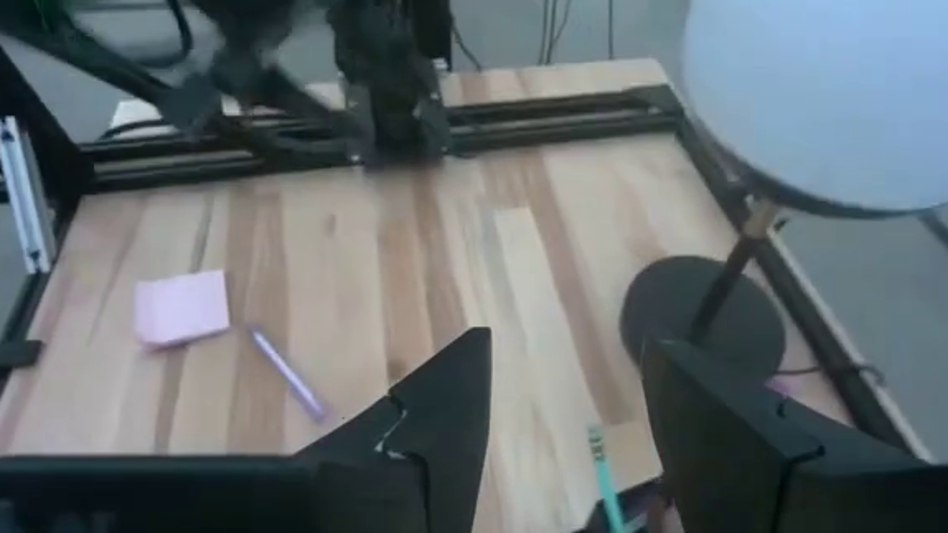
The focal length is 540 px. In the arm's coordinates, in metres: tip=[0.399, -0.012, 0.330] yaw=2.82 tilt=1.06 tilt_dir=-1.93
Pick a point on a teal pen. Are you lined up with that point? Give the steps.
Teal pen: pixel (612, 510)
Going straight down, the gripper lands: below the picture
Gap right in the picture ≈ 0.062 m
Gap up in the picture ≈ 0.031 m
Picture right, in the arm's axes = (cos(yaw), sin(yaw)) = (cos(2.82), sin(2.82)) = (-0.949, 0.316)
Picture up, in the arm's axes = (-sin(yaw), cos(yaw)) = (-0.316, -0.949)
Move = gap right × picture right + gap up × picture up = 0.062 × (-0.949, 0.316) + 0.031 × (-0.316, -0.949) = (-0.069, -0.010) m
Goal = tip + move = (0.399, -0.012) + (-0.069, -0.010) = (0.330, -0.022) m
Length of the move = √((-0.069)² + (-0.010)²) = 0.070 m
Lined up (within 0.02 m)? 0.070 ≥ 0.02, so no
